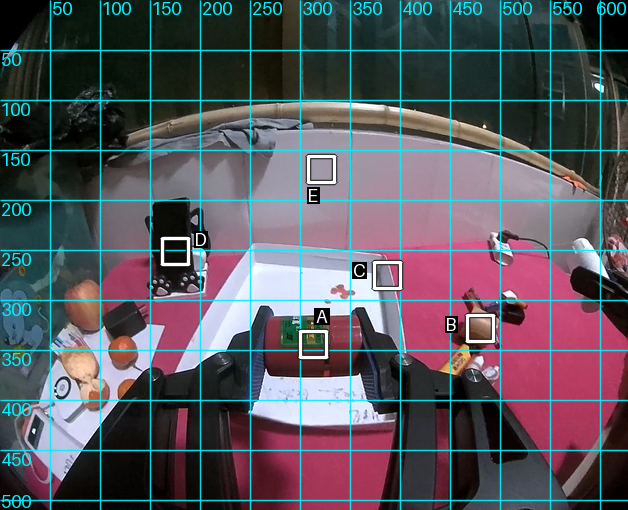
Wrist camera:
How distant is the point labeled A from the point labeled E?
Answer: approximately 381 mm
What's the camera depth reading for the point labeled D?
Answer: approximately 365 mm
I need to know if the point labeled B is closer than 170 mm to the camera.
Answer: no
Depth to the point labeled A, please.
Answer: approximately 92 mm
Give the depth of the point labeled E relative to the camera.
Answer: approximately 420 mm
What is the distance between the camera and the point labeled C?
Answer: approximately 390 mm
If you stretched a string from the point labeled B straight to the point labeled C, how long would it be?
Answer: approximately 179 mm
